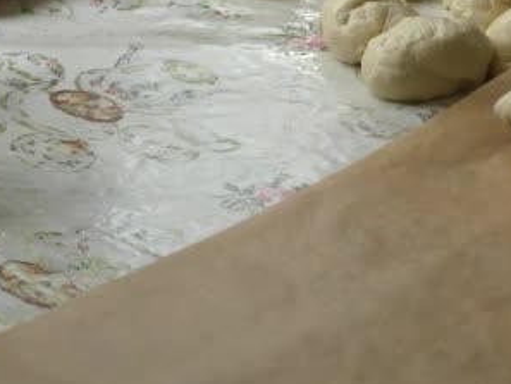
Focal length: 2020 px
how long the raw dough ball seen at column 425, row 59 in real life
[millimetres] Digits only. 63
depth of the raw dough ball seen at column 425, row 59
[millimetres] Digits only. 969
